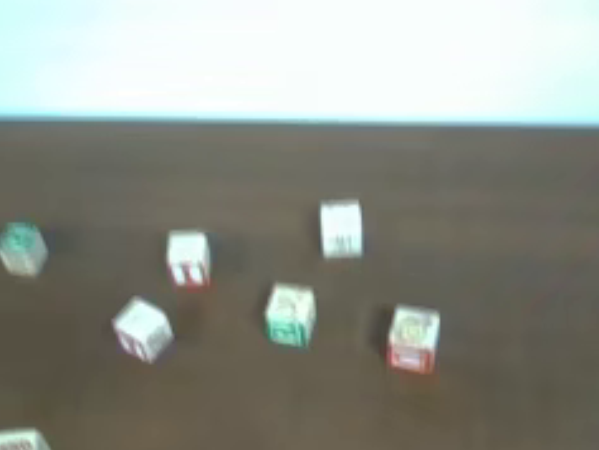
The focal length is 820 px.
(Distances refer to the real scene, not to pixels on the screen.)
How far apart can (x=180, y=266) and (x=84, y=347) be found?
0.102m

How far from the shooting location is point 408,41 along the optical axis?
73.8 centimetres

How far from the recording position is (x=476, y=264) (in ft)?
2.229

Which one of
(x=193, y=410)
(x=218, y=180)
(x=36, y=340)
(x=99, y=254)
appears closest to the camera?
(x=193, y=410)

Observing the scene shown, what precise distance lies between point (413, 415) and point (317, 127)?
1.040ft

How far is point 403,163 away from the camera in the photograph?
2.505ft

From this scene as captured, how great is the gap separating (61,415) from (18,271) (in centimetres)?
16.3

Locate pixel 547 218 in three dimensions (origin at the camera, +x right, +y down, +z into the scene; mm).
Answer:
(189, -3, 708)

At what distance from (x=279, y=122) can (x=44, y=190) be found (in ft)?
0.776

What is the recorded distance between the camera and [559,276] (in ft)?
2.189

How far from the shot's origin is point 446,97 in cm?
77.5

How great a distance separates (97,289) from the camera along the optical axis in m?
0.684

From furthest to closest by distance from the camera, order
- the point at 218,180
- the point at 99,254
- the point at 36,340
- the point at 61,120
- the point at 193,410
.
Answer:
the point at 61,120 → the point at 218,180 → the point at 99,254 → the point at 36,340 → the point at 193,410

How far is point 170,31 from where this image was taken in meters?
0.758

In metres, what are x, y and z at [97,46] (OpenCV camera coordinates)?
(-0.194, -0.172, 0.779)

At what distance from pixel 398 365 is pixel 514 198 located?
0.636 ft

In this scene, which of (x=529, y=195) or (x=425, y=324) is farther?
(x=529, y=195)

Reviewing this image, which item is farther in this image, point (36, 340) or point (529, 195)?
point (529, 195)

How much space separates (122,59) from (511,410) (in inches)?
18.28

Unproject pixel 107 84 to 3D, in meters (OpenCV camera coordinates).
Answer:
(-0.192, -0.141, 0.812)

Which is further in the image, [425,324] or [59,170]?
[59,170]

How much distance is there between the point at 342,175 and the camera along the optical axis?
75.7 centimetres

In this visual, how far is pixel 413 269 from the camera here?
2.228 feet
